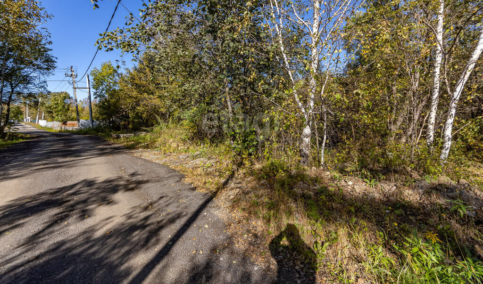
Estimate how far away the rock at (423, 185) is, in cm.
381.2
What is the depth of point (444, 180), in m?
3.752
